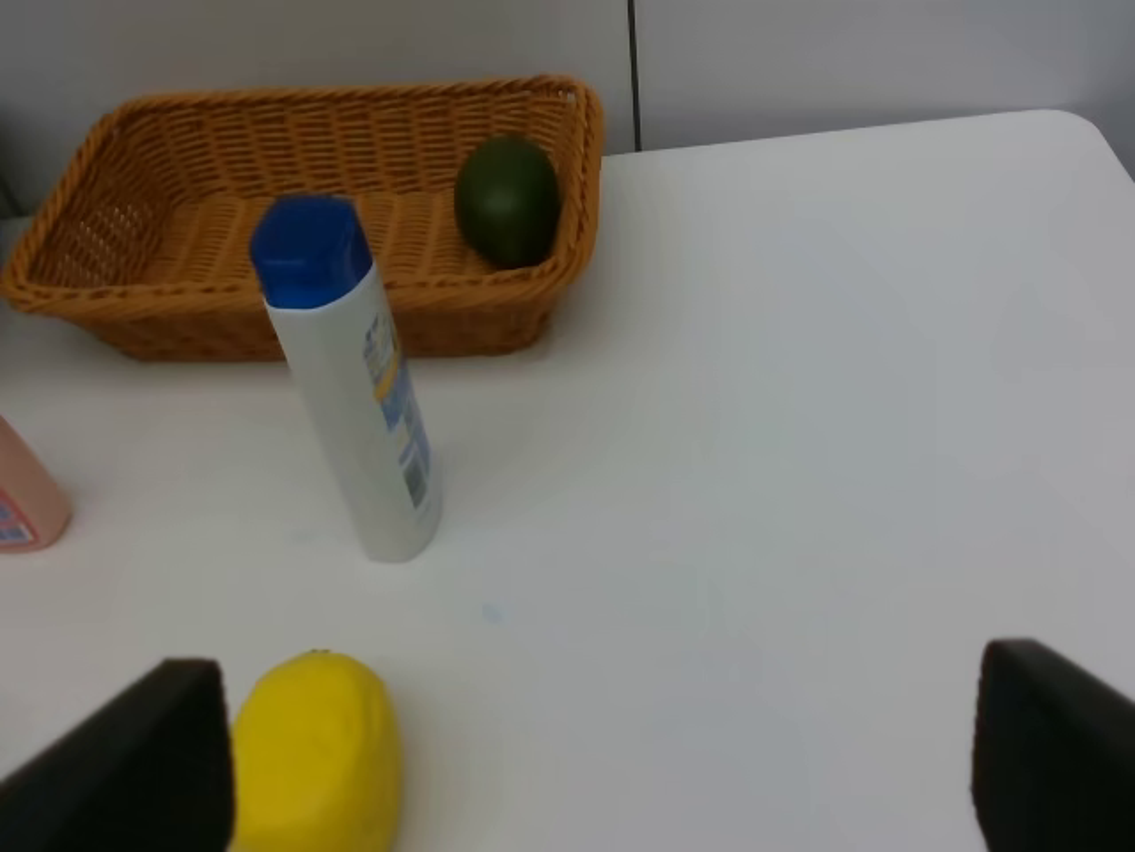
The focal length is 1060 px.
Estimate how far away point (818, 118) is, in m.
0.679
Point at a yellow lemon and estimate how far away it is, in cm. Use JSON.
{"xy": [316, 755], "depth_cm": 35.6}
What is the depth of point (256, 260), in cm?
35.9
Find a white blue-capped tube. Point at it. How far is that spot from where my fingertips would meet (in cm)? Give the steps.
Where the fingertips would meet: at (605, 707), depth ~ 12.0 cm
White blue-capped tube: at (364, 400), depth ~ 39.9 cm
Forward = object depth - fingertip depth = 39.9 - 12.0 = 27.9 cm
Right of the fingertips ~ -7.9 cm
Down from the fingertips ~ -4.3 cm
Total distance = sqrt(forward**2 + right**2 + down**2) = sqrt(27.9**2 + (-7.9)**2 + (-4.3)**2) = 29.3 cm
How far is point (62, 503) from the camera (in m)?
0.503
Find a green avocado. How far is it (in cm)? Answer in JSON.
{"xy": [509, 199], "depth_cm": 55.8}
